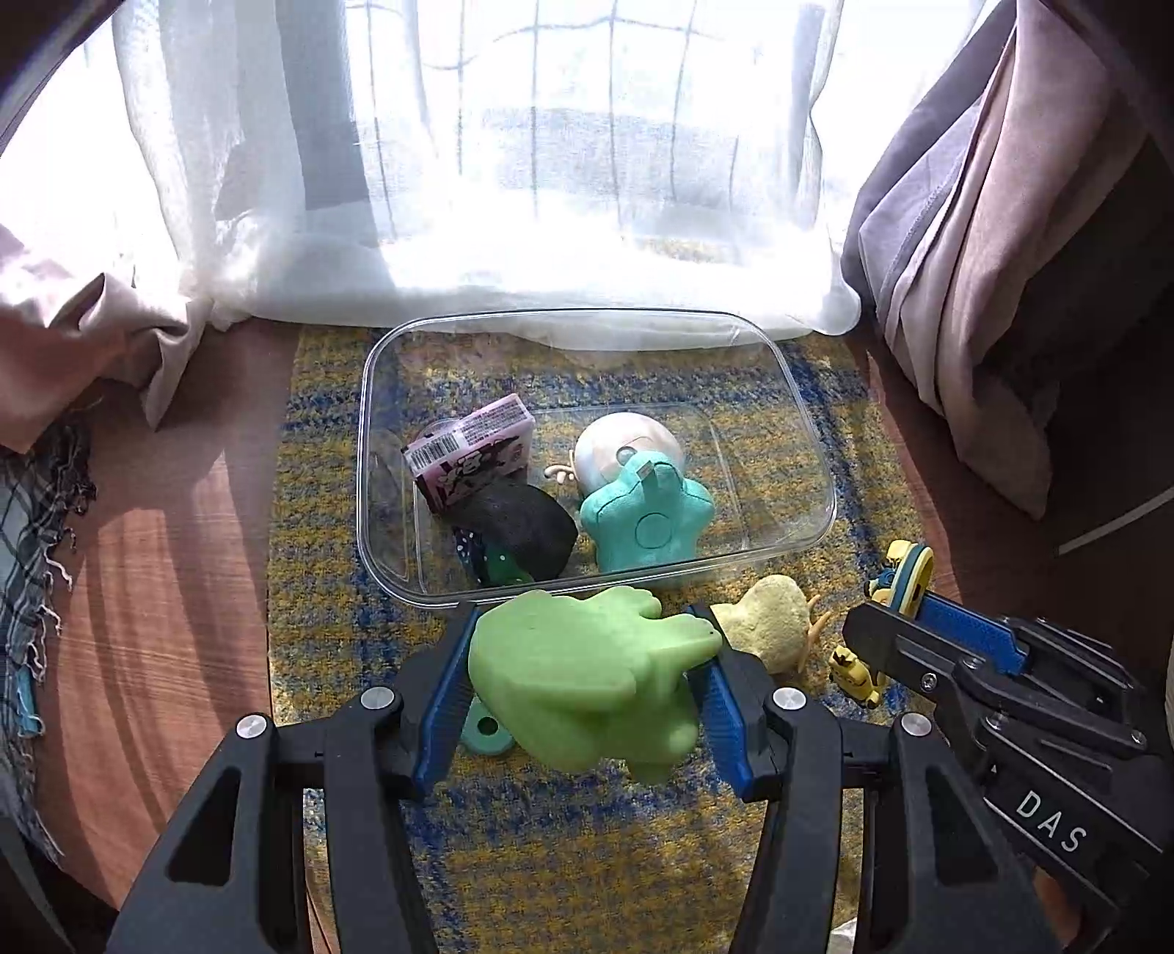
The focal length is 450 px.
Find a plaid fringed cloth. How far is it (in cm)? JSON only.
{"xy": [527, 856], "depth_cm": 19.5}
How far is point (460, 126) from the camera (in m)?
0.236
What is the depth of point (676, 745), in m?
0.092
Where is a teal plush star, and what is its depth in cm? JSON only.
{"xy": [650, 518], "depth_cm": 22.9}
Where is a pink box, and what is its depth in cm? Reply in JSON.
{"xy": [454, 459], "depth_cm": 22.3}
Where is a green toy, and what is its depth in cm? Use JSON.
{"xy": [585, 680], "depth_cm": 8.8}
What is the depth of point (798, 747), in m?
0.064
